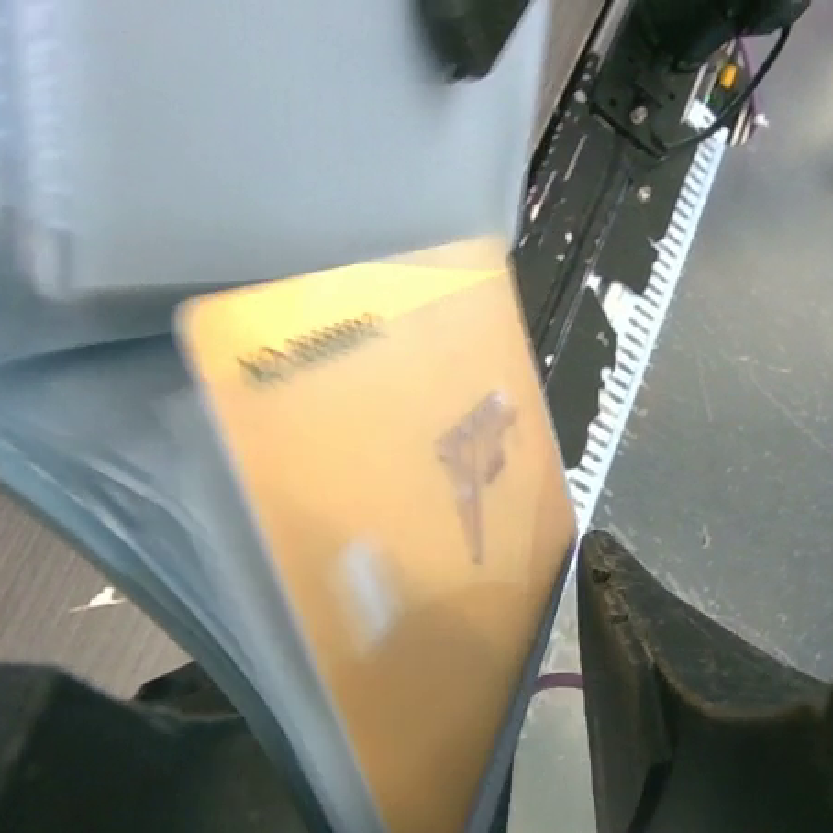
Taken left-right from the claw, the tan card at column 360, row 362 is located 13 mm left.
